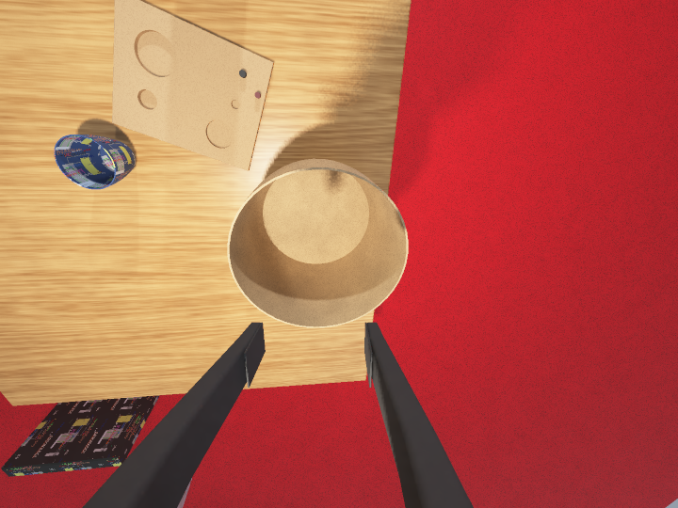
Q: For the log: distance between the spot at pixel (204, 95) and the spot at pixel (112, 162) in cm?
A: 15.9
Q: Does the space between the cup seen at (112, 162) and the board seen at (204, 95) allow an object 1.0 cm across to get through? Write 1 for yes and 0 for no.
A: 1
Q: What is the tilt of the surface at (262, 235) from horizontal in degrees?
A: 77
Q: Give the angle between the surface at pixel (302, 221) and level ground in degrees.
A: 0
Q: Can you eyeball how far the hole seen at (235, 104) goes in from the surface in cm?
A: 0.4
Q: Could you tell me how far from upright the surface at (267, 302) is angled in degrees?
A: 0
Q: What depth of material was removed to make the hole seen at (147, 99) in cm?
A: 0.7
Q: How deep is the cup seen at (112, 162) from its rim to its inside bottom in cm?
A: 5.7
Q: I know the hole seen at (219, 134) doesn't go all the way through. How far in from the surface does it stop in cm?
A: 0.5
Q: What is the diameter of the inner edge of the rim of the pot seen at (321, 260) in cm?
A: 19.5
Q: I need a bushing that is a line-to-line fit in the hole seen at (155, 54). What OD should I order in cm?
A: 4.4
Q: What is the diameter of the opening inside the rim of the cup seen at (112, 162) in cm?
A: 5.8
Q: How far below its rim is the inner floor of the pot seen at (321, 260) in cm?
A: 14.0
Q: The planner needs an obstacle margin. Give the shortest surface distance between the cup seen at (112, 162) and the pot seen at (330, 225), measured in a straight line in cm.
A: 15.3
